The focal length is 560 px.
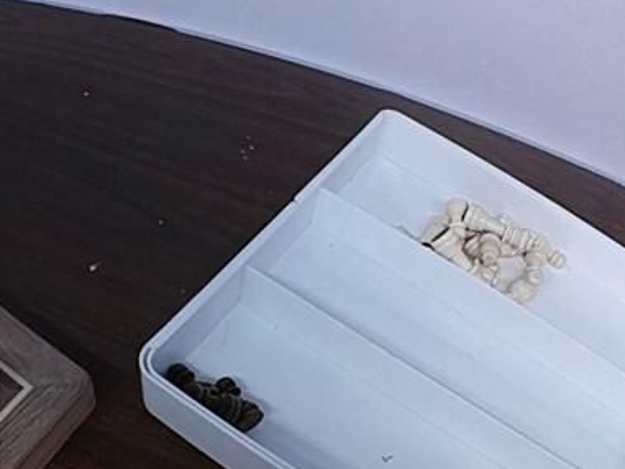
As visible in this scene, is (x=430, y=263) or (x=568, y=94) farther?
(x=568, y=94)

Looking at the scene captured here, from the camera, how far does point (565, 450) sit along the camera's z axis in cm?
28.6

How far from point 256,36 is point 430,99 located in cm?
18.3

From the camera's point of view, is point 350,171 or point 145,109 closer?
point 350,171

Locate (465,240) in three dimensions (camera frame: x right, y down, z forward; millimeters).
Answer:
(102, 3, 363)

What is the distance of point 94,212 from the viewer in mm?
331

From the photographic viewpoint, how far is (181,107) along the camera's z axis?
1.386 feet

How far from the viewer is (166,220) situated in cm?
33.9

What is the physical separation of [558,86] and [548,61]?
0.028 metres

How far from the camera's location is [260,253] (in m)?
0.295

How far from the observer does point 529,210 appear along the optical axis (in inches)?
15.12

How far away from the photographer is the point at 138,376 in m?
0.265

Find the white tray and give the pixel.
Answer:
(268, 441)

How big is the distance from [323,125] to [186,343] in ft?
0.793

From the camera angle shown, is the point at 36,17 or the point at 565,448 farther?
the point at 36,17

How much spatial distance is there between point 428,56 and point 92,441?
1.434ft

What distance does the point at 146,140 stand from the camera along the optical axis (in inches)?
15.29

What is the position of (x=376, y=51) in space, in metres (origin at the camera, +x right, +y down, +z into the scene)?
(0.063, -0.176, 0.517)
